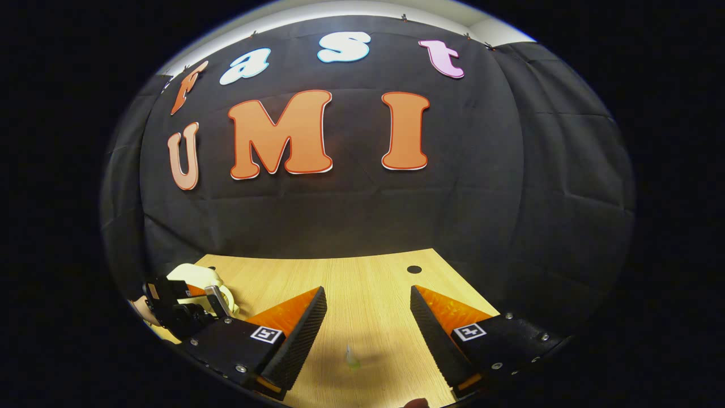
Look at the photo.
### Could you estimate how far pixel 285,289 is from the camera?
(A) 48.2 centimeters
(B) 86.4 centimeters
A

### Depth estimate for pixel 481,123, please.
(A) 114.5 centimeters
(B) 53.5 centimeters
B

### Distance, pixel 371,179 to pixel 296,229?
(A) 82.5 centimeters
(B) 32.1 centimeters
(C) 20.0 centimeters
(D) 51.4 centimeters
B

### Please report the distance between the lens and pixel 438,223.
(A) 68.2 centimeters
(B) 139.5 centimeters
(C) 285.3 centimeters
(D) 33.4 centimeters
A

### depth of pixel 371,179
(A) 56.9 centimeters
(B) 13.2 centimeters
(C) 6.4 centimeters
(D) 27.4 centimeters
A

